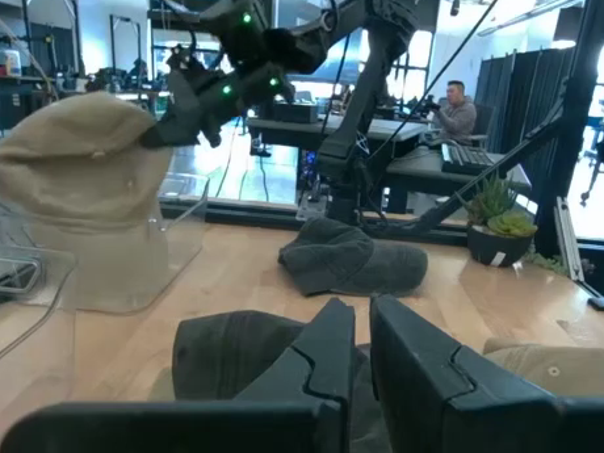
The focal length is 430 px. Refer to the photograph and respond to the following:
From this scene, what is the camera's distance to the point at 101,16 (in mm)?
3967

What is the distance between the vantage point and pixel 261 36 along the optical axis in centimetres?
52.2

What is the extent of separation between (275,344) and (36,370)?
0.673ft

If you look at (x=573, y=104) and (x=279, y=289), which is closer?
(x=279, y=289)

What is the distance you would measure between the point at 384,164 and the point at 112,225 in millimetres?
763

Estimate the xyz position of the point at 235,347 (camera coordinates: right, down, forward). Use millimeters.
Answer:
(-44, 80, 283)

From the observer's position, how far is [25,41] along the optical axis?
3.85 metres

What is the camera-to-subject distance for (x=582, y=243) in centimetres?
74.6

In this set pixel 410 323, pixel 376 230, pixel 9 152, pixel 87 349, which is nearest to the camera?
pixel 410 323

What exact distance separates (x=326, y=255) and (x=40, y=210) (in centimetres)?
32.7

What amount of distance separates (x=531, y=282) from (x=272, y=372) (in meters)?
0.64

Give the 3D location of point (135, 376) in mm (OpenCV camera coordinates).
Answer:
(-140, 127, 361)

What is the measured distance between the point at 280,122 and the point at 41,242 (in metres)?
0.82

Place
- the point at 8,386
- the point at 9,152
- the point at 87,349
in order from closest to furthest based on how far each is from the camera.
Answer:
the point at 8,386 < the point at 87,349 < the point at 9,152

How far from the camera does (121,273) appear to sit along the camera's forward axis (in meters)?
0.47

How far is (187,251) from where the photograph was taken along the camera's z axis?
1.966ft

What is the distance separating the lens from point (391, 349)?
82 millimetres

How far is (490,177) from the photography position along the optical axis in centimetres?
70.6

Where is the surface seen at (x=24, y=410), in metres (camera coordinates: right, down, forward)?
(-0.201, 0.133, 0.311)

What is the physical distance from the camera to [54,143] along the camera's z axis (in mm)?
470

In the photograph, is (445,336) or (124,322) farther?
(124,322)

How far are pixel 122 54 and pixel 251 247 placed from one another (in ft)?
13.62

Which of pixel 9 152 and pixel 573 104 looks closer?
pixel 9 152
